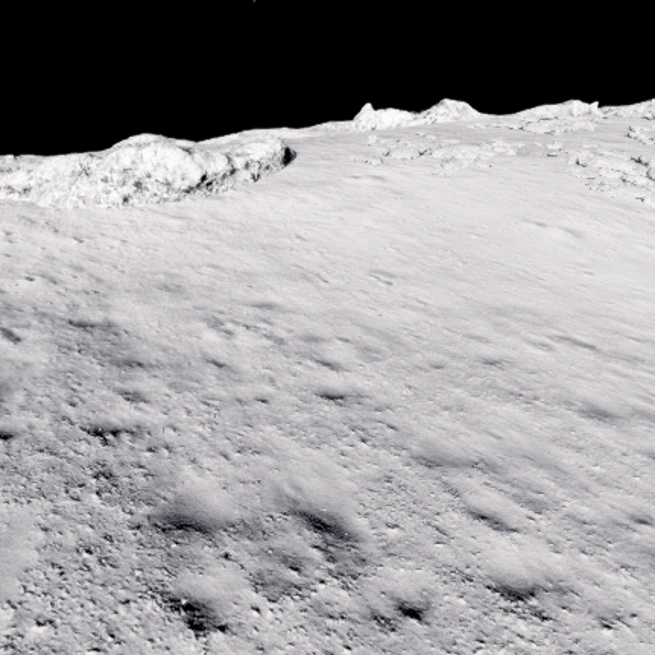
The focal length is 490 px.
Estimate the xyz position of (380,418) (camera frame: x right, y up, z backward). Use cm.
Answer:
(89, -155, -913)

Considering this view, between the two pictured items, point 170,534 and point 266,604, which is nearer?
point 266,604

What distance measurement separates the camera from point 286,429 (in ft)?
27.3

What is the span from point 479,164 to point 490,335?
52.9 ft

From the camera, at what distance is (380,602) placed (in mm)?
5827

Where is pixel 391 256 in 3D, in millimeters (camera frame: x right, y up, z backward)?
(2107, 2543, -16822)

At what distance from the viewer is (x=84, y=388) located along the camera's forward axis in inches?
328

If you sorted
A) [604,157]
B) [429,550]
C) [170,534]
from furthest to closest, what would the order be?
[604,157], [429,550], [170,534]

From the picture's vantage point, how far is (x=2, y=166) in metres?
25.1

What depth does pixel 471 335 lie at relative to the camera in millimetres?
12692

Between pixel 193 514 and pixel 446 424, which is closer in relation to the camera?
pixel 193 514

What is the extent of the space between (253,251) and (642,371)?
11.1 meters

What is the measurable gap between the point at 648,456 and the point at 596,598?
3855 mm

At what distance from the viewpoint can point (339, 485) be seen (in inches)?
290

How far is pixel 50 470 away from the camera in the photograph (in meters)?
6.46

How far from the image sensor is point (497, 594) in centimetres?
625

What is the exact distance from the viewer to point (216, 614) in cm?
523

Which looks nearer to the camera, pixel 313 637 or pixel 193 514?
pixel 313 637

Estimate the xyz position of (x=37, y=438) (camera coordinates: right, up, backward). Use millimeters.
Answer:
(-4290, -1611, -6954)

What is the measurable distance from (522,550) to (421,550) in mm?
1340

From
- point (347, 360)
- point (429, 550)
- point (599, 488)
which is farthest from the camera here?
point (347, 360)

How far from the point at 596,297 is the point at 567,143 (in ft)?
63.6

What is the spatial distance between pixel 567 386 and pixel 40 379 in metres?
10.5
